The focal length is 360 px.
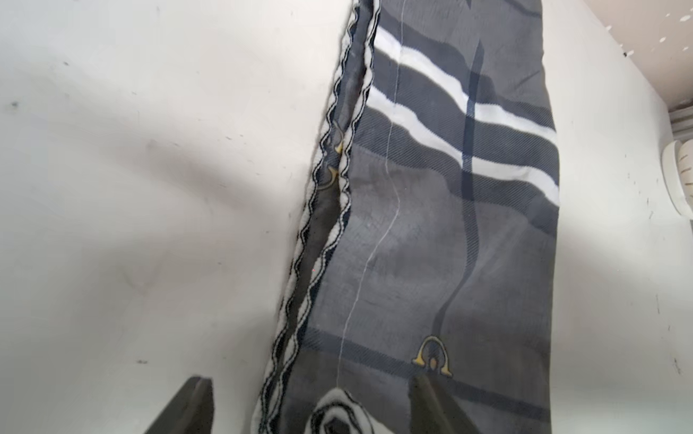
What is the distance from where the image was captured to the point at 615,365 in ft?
1.174

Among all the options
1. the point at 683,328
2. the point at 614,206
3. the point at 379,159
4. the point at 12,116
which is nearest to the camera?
the point at 12,116

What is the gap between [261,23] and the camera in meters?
0.168

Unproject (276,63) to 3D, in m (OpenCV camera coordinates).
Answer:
(-0.035, -0.072, 0.170)

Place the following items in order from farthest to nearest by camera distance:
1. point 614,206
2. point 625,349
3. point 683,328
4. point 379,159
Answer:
point 683,328
point 614,206
point 625,349
point 379,159

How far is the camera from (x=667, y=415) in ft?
1.360

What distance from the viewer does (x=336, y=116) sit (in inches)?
7.31

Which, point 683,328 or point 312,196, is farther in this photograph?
point 683,328

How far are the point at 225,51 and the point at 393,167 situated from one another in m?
0.102

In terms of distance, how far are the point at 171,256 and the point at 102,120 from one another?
0.053 metres

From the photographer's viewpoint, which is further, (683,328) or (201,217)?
(683,328)

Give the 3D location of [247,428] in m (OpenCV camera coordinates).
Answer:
(-0.039, 0.075, 0.140)

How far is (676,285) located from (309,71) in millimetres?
584

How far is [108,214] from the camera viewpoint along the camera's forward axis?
4.65 inches

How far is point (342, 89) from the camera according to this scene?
7.53 inches

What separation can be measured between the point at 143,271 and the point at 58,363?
0.034m

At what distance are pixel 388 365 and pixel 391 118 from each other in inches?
4.77

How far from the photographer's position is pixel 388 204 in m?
0.190

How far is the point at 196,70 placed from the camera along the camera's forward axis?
0.144 meters

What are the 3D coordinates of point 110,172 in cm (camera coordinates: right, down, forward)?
(-8.5, -1.5, 12.0)

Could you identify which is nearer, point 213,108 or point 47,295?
point 47,295

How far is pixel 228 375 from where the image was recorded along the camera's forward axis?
13.8 cm

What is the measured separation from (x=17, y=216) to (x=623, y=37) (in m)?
0.745
